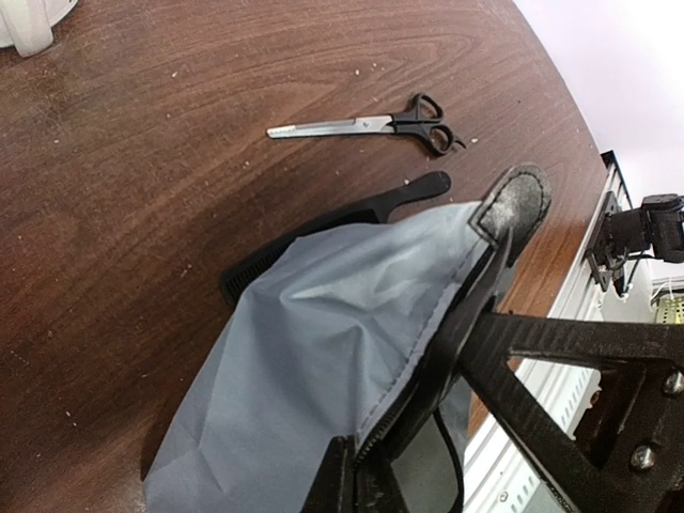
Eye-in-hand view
- How far is the spot at pixel (570, 181) to the spot at pixel (317, 112) in millimeters? Number only.
= 361
- From the viewpoint of this shot, is the spot at pixel (168, 353) under 80 mm away?
= nope
- Depth reading at the spot at pixel (187, 310) in millimeters? Number only.
= 160
- Which is closer to the camera if you compare the spot at pixel (244, 207) and the spot at pixel (570, 181)?
= spot at pixel (244, 207)
- What distance is the spot at pixel (317, 112) from the camera at in millimeters? Number only.
= 215
